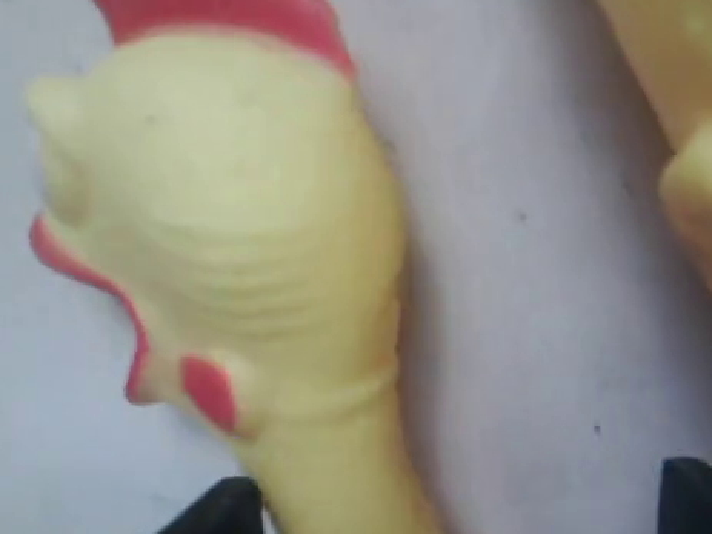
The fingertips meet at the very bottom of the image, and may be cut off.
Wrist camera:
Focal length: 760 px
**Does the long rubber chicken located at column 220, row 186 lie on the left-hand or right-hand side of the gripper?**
left

